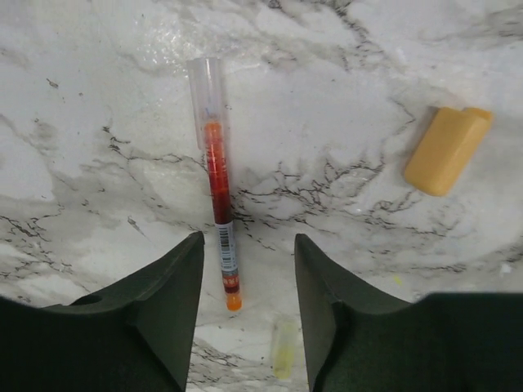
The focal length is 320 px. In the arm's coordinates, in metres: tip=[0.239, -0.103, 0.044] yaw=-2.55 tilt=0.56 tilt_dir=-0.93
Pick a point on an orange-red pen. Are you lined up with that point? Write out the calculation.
Orange-red pen: at (219, 197)
Going straight down, the gripper lands at: (254, 214)
Offset right in the picture ≈ -0.017 m
Offset up in the picture ≈ 0.013 m
Picture right, in the arm's axes = (cos(yaw), sin(yaw)) = (cos(-2.55), sin(-2.55)) = (-0.830, -0.558)
Picture up, in the arm's axes = (-sin(yaw), cos(yaw)) = (0.558, -0.830)
Move = offset right × picture right + offset up × picture up = -0.017 × (-0.830, -0.558) + 0.013 × (0.558, -0.830) = (0.021, -0.001) m
Goal = tip + move = (0.239, -0.103) + (0.021, -0.001) = (0.260, -0.104) m
Distance to move = √(0.021² + (-0.001)²) = 0.021 m
Lined up (within 0.02 m)? 0.021 ≥ 0.02, so no
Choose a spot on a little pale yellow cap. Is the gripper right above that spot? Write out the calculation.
Little pale yellow cap: at (283, 347)
Going straight down, the gripper lands at: (254, 214)
Offset right in the picture ≈ 0.019 m
Offset up in the picture ≈ -0.096 m
Picture right, in the arm's axes = (cos(yaw), sin(yaw)) = (cos(-2.55), sin(-2.55)) = (-0.830, -0.558)
Picture up, in the arm's axes = (-sin(yaw), cos(yaw)) = (0.558, -0.830)
Move = offset right × picture right + offset up × picture up = 0.019 × (-0.830, -0.558) + (-0.096) × (0.558, -0.830) = (-0.069, 0.069) m
Goal = tip + move = (0.239, -0.103) + (-0.069, 0.069) = (0.170, -0.034) m
Distance to move = √((-0.069)² + 0.069²) = 0.098 m
Lined up (within 0.02 m)? 0.098 ≥ 0.02, so no
